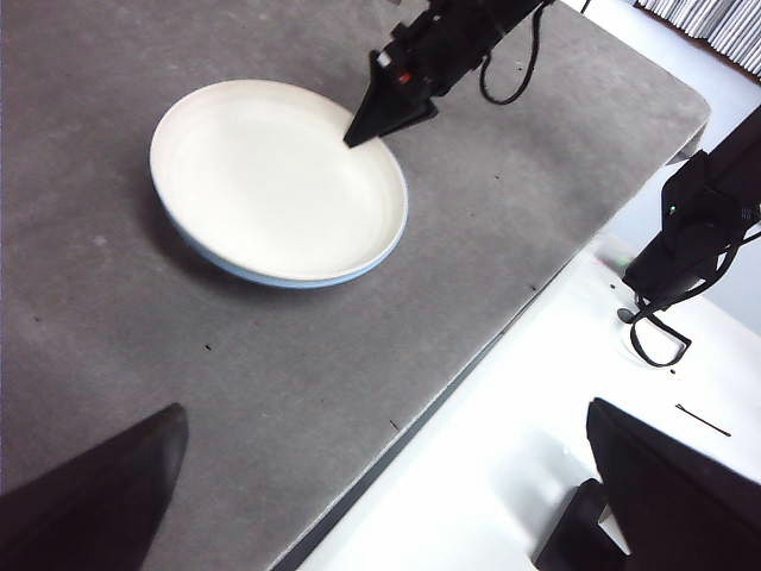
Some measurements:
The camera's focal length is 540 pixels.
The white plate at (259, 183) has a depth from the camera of 492 millimetres.
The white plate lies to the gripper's left.
